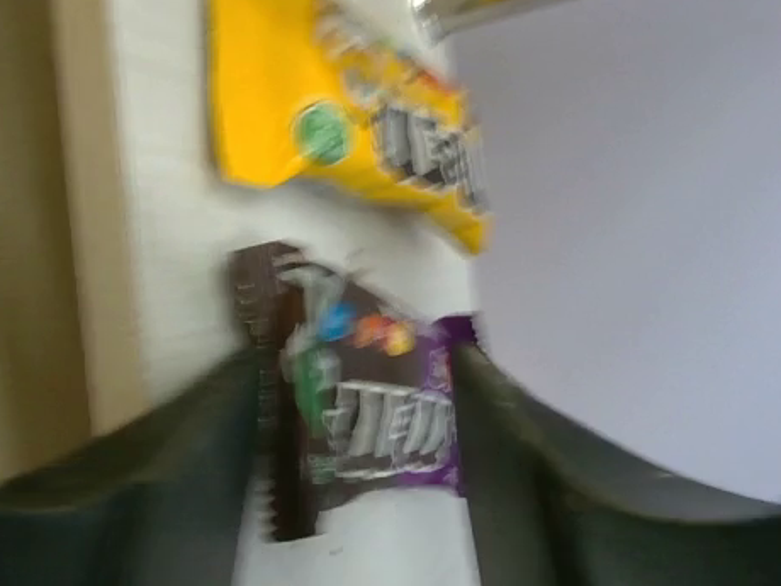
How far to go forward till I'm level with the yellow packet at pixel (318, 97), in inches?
2.1
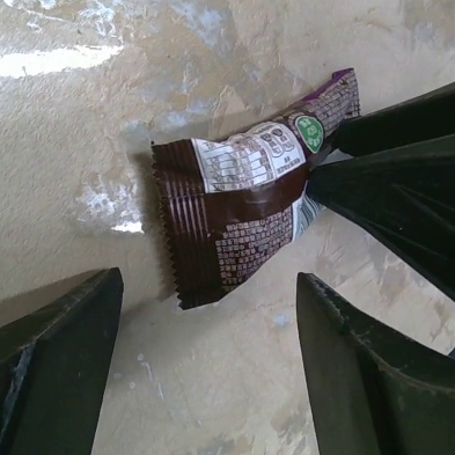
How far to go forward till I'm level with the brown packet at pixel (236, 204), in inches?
0.9
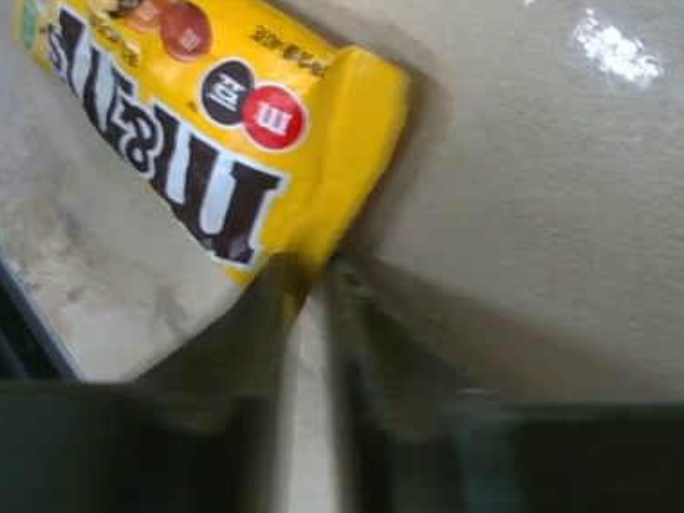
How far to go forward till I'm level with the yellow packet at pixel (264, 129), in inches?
0.4
